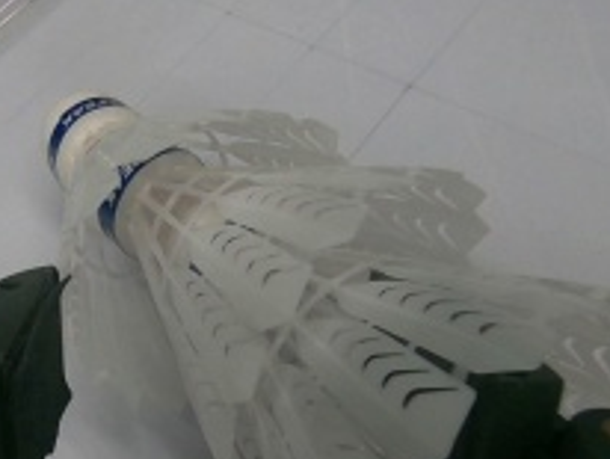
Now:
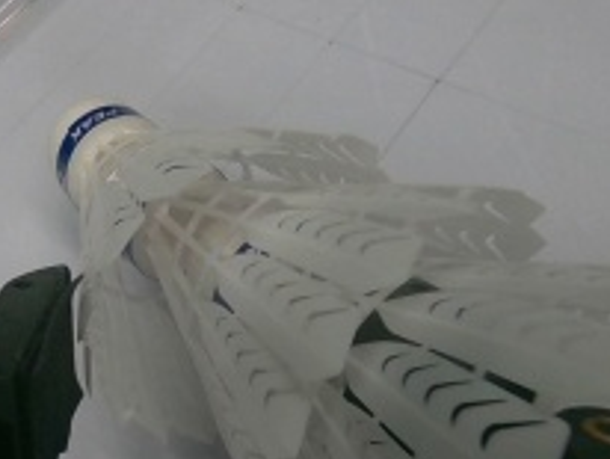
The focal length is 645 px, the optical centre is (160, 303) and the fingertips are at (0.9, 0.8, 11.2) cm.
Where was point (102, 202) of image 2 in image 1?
[88, 185]
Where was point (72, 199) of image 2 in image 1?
[61, 183]
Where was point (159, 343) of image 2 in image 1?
[135, 314]
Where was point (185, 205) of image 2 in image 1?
[164, 186]
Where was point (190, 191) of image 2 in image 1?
[170, 174]
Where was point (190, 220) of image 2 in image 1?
[169, 199]
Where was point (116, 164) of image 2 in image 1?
[102, 150]
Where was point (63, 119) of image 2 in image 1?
[56, 110]
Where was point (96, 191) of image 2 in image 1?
[83, 174]
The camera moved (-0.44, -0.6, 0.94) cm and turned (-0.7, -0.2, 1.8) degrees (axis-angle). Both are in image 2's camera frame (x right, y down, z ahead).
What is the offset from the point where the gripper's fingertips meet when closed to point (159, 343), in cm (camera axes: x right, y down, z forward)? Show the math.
Same point in image 1: (135, 314)
Lens distortion: small
Without the rotation = (135, 314) rotated by (0.7, 0.2, -1.8) degrees = (137, 307)
Parallax in y = 307 − 343 = -36 px
Pixels from centre = 307 − 303 = 4 px
Depth = (focal length × move down − pixels from centre × move ahead) ÷ parallax = (645 × (-0.6) − 4 × 0.94) ÷ (-36) = (-387 − 3.76) ÷ (-36) = -390.76 ÷ (-36) = 10.9 cm
Right of the camera = (x − centre x) × depth ÷ focal length = (159 − 160) × 10.9 ÷ 645 = 0.0 cm
Down from the camera = (y − centre y) × depth ÷ focal length = (343 − 303) × 10.9 ÷ 645 = 0.7 cm
From the fingertips = (right, down, depth) − fingertips = (0.0, 0.7, 10.9) − (0.9, 0.8, 11.2) = (-0.9, -0.1, -0.3) cm
Would closing now pinch that exact spot? yes
